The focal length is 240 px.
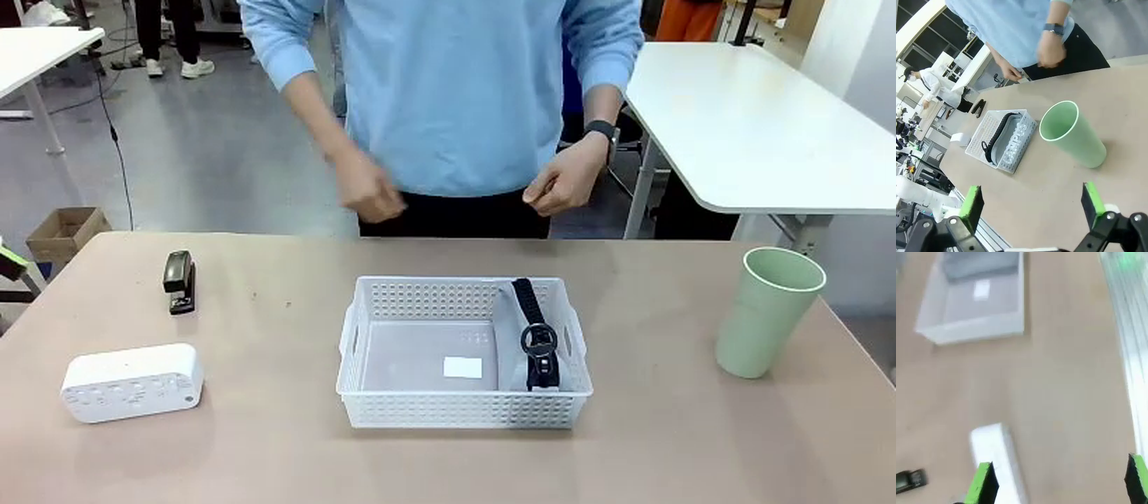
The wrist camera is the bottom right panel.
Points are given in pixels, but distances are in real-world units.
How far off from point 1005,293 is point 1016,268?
0.084m

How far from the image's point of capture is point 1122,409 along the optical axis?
415 mm

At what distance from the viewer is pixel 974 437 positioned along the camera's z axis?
0.407 metres

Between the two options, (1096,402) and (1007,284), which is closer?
(1096,402)

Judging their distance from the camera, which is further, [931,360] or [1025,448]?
[931,360]

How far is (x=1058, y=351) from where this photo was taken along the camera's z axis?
481 millimetres

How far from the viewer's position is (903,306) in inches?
22.81

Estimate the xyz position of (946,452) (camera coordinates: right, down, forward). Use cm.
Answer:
(-13.7, 13.2, 40.1)

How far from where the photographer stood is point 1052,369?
1.518 ft

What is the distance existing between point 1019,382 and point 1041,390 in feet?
0.145

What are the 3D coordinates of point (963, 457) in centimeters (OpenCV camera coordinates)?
(-10.4, 13.8, 39.6)

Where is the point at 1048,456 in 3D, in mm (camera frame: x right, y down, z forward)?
(44, 132, 388)

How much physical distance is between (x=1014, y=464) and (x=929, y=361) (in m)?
0.275

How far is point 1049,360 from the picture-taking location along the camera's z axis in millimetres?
471

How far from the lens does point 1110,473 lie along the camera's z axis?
14.41 inches

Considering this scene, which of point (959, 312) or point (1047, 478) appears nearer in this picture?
point (1047, 478)

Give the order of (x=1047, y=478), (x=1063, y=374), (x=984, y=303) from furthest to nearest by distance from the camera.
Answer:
(x=984, y=303), (x=1063, y=374), (x=1047, y=478)

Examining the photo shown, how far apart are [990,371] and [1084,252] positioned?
0.472 metres

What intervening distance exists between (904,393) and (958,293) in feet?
0.942

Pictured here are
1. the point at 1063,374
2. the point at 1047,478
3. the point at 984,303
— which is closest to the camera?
the point at 1047,478

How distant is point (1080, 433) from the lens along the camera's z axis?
1.317 ft

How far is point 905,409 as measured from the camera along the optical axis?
441 mm

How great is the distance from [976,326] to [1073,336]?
20.1cm
